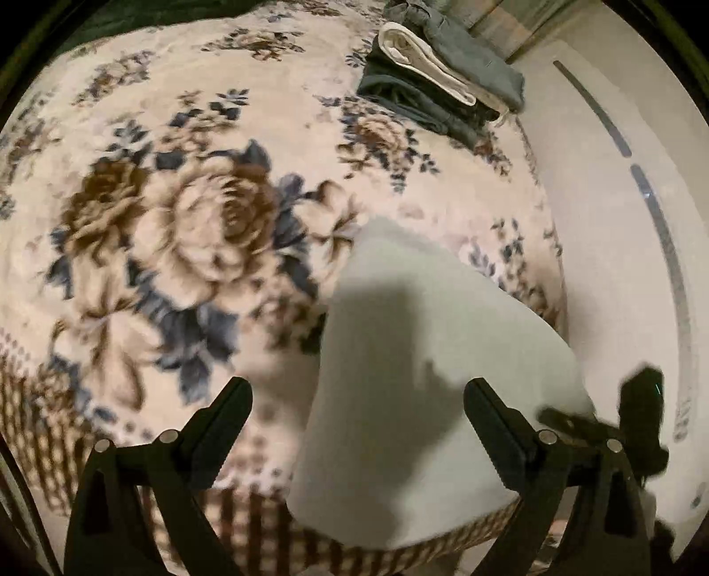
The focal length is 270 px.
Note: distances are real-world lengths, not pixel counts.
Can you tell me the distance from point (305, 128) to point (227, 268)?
0.240 metres

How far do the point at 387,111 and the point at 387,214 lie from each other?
0.798 feet

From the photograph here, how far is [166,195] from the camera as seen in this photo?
252 millimetres

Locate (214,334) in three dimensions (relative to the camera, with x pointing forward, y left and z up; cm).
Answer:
(25.5, 14.9, -3.6)

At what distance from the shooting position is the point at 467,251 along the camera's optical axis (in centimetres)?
38.2

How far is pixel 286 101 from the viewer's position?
344mm

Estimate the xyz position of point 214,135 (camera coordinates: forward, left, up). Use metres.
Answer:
(0.289, 0.198, 0.227)

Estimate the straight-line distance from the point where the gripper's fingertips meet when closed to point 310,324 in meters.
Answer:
0.169

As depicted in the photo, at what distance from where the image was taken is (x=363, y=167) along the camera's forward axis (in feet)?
1.164

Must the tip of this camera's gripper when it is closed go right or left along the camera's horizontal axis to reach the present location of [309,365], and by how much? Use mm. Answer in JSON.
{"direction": "left", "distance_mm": 52}

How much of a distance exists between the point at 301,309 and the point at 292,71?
1.491 feet

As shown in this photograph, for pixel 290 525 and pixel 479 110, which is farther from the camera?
pixel 479 110

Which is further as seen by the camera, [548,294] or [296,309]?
[548,294]

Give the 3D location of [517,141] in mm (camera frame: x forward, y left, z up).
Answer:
(588, -460, 455)

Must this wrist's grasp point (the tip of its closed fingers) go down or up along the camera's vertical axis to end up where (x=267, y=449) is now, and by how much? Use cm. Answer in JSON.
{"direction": "down", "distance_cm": 12.9}

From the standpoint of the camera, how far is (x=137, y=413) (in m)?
0.208

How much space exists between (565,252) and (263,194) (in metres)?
0.708

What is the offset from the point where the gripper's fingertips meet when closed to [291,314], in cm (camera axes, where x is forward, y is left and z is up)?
(15.5, 7.1, 1.9)

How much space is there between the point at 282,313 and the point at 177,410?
163 mm

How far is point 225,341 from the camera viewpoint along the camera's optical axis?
0.257 metres

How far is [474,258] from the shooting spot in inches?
15.12

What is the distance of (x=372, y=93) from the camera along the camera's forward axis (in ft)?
1.345

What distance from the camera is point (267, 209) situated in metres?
0.294

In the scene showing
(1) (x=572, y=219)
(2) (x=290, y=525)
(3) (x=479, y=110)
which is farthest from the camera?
(1) (x=572, y=219)

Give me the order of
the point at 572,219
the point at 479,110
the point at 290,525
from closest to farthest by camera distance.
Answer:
the point at 290,525 → the point at 479,110 → the point at 572,219

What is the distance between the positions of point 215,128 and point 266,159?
103 mm

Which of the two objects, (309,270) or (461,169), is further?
(461,169)
